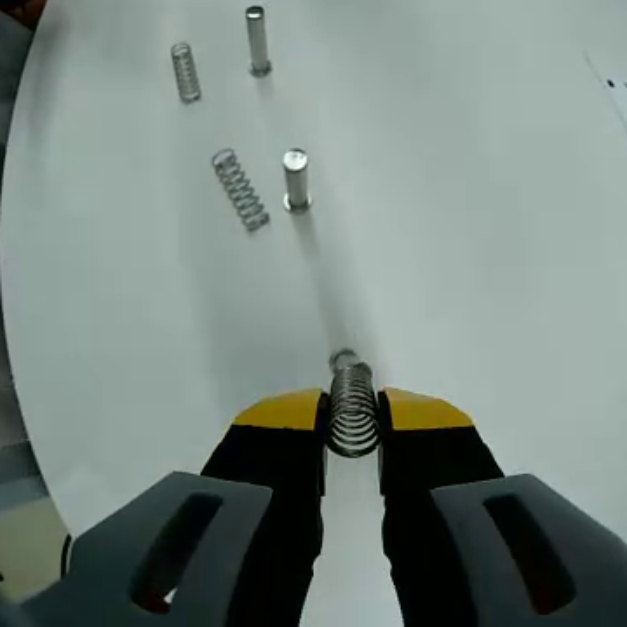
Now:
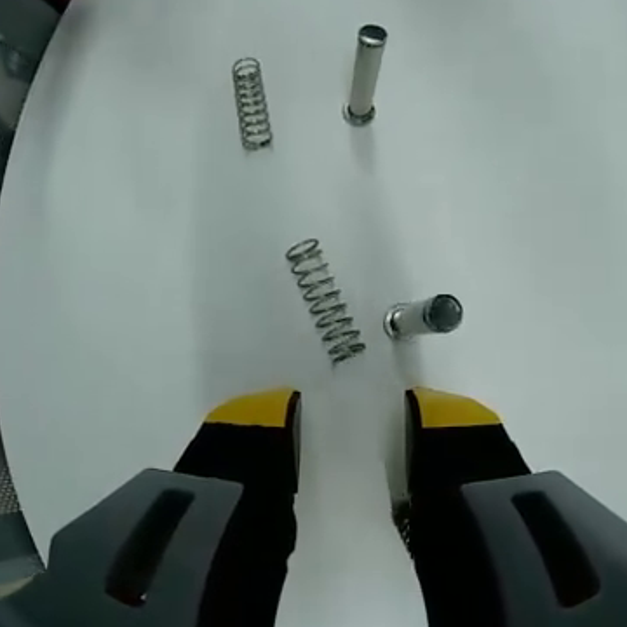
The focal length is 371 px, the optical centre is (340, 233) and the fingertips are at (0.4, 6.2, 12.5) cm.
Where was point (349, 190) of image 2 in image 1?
[257, 121]
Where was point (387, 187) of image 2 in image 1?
[283, 114]
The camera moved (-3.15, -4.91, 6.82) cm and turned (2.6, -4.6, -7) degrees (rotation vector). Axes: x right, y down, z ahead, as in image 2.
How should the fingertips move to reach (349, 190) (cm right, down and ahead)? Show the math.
In image 1: (257, 121)
Lens distortion: too large to triangulate
Estimated depth ≈ 17.1 cm
Right of the camera = (x - centre x) × depth / focal length = (349 - 340) × 17.1 / 371 = 0.4 cm
Down from the camera = (y - centre y) × depth / focal length = (190 - 233) × 17.1 / 371 = -2.0 cm
From the fingertips = (right, down, depth) - fingertips = (0.4, -2.0, 17.1) - (0.4, 6.2, 12.5) = (0.0, -8.2, 4.6) cm
Would the fingertips close on that exact spot? no
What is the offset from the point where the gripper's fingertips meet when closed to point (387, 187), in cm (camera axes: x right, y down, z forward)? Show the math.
In image 1: (283, 114)
Lens distortion: small
Corrected for the turn = (283, 114) rotated by (-2.6, 4.6, 7) degrees = (327, 129)
Shift in x = 327 - 387 = -60 px
Pixels from centre = 327 - 340 = -13 px
Depth = (focal length × move right - pixels from centre × move ahead) / shift = (371 × (-3.15) - (-13) × 6.82) / (-60) = (-1168.65 - (-88.66)) / (-60) = -1079.99 / (-60) = 18.0 cm
Right of the camera = (x - centre x) × depth / focal length = (387 - 340) × 18.0 / 371 = 2.3 cm
Down from the camera = (y - centre y) × depth / focal length = (187 - 233) × 18.0 / 371 = -2.2 cm
From the fingertips = (right, down, depth) - fingertips = (2.3, -2.2, 18.0) - (0.4, 6.2, 12.5) = (1.9, -8.4, 5.5) cm
Would the fingertips close on that exact spot? no
